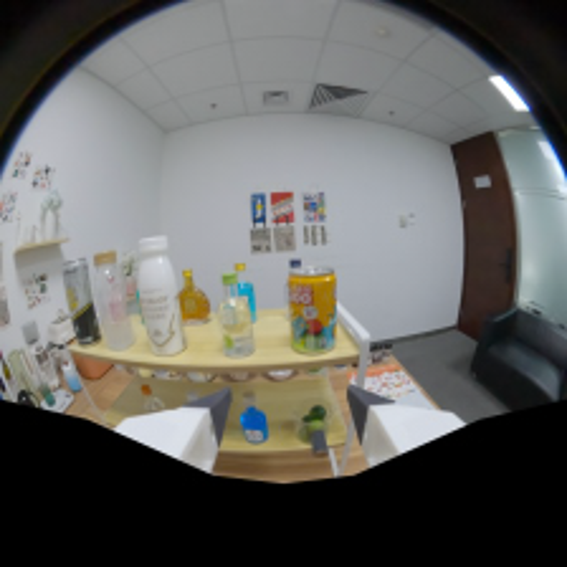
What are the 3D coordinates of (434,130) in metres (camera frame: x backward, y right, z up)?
(-1.610, 1.793, 1.848)

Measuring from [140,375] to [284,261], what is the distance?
170.9 cm

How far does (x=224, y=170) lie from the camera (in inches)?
73.20

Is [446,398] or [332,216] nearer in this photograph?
[446,398]

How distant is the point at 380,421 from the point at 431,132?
3.067 metres

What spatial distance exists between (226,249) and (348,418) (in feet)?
5.915

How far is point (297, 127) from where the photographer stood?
1.799 metres

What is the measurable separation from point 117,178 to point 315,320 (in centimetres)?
177.3

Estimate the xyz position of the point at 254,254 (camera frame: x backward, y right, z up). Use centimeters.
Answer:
(-202.6, -27.1, 28.4)

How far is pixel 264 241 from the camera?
2.007 m

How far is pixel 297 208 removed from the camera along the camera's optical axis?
1.964 m

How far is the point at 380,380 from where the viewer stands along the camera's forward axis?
2.093 ft

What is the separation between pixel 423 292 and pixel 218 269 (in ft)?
7.387

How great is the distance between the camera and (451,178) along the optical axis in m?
1.930

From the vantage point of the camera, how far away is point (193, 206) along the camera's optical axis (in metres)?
1.907

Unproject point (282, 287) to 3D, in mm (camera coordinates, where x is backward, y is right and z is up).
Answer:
(-2096, -13, -21)

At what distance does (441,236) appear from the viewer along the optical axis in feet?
6.802

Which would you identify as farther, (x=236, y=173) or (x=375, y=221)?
(x=375, y=221)

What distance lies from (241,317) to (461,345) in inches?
110.32

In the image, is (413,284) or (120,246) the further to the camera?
(413,284)

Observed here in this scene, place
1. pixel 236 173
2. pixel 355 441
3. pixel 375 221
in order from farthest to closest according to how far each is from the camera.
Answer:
pixel 375 221, pixel 236 173, pixel 355 441

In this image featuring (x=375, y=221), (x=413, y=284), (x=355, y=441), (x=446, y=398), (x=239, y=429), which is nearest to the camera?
(x=239, y=429)

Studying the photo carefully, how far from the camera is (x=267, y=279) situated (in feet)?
6.808
